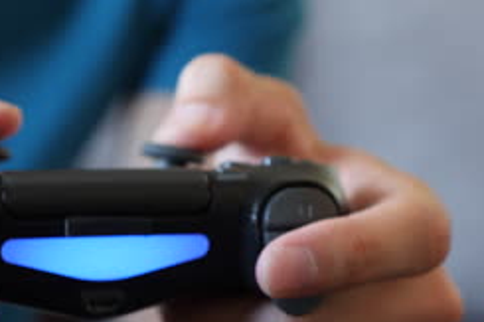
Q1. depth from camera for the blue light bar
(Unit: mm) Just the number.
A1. 495

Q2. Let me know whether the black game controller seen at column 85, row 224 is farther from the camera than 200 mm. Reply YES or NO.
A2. YES

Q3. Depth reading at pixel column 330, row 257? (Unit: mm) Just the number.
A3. 488

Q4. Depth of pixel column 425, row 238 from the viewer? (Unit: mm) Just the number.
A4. 536

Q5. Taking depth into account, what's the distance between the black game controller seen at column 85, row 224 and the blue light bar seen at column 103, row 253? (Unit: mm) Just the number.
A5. 12

